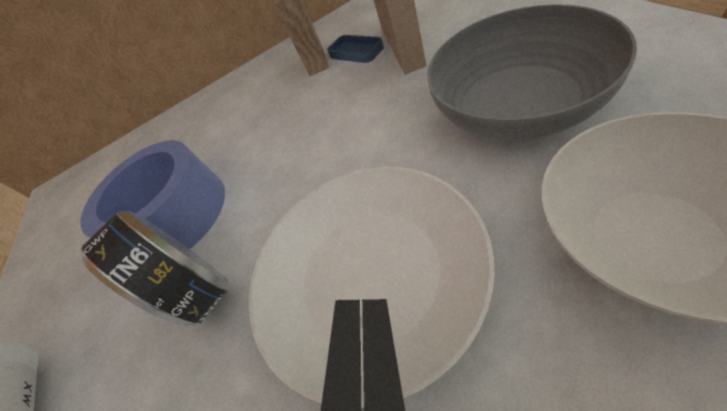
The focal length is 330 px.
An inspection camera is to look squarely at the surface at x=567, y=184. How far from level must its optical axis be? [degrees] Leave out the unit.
40
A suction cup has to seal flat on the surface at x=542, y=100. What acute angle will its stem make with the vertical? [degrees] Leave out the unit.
0
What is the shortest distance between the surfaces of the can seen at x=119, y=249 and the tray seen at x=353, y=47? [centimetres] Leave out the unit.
26
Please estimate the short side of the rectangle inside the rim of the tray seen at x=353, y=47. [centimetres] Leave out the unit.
3
